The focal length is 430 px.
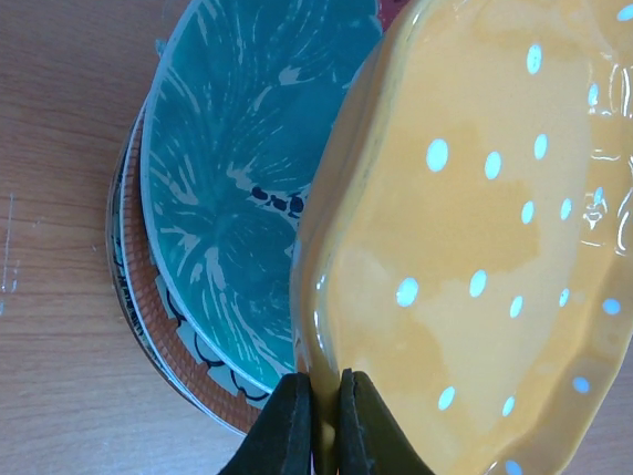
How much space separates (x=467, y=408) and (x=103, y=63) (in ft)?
0.649

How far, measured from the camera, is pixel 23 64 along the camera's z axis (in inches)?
6.55

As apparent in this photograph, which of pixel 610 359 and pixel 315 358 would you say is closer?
pixel 315 358

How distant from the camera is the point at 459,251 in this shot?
0.442 feet

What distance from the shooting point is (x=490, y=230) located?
0.467ft

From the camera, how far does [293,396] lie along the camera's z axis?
3.01 inches

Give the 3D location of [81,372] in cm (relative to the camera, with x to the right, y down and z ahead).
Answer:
(-9.7, 5.6, 17.7)

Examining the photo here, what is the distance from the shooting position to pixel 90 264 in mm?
179

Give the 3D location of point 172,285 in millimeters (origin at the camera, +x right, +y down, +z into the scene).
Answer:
(-51, 17, 152)

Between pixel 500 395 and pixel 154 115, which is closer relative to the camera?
pixel 154 115

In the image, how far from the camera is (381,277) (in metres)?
0.117

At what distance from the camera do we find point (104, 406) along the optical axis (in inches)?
7.15

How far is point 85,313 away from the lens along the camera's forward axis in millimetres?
178

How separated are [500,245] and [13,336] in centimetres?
18.4

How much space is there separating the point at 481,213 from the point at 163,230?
4.18 inches

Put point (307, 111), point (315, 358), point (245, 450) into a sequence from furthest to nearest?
point (307, 111) → point (315, 358) → point (245, 450)

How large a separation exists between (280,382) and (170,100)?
0.105 meters

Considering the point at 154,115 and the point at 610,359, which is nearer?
the point at 154,115

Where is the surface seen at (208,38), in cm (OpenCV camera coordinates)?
(-3.7, -6.9, 15.0)

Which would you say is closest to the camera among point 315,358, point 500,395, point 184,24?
point 315,358

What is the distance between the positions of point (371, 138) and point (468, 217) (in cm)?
5.2

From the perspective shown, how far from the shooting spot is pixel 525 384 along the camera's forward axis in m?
0.176

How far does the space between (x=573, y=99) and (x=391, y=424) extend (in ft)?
0.481
